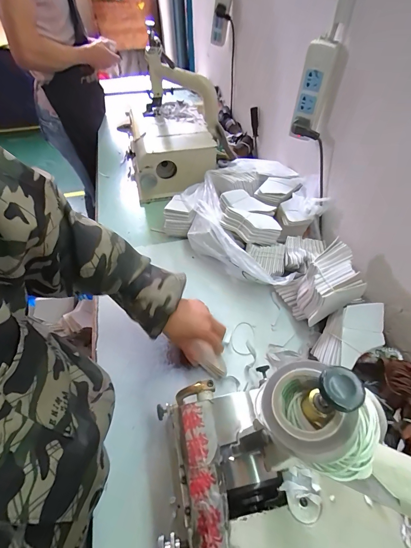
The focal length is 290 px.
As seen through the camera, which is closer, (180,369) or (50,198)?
(50,198)

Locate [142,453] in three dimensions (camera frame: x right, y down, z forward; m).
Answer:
(-0.099, 0.285, 0.453)

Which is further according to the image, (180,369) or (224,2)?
(224,2)

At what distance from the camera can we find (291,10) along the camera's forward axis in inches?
22.82

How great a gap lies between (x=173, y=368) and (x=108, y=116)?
3.882 ft

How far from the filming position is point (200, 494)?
30.7 cm

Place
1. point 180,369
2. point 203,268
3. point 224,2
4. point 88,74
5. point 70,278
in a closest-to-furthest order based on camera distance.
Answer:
point 70,278 < point 180,369 < point 203,268 < point 224,2 < point 88,74

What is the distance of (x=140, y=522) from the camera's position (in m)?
0.402

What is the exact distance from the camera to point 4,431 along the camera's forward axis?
0.864 feet

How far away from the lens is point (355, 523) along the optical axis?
29.0 centimetres

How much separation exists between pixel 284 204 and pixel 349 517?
0.552 m

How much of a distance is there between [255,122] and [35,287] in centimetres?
81.4

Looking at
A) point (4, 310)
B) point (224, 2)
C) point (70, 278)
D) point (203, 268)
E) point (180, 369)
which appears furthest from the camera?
point (224, 2)

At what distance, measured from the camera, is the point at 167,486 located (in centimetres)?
42.2

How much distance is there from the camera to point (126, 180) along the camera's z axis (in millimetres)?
974

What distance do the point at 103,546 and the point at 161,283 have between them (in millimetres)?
366

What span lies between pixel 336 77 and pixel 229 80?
2.307 feet

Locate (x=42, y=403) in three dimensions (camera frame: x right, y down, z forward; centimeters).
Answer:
(-18.3, 14.5, 32.0)

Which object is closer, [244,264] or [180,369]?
[180,369]

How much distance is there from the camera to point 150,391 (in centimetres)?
51.3

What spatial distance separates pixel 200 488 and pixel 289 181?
2.145ft

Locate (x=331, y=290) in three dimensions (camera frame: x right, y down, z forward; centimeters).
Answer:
(21.1, 2.8, 47.7)

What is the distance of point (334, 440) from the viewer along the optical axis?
154 millimetres
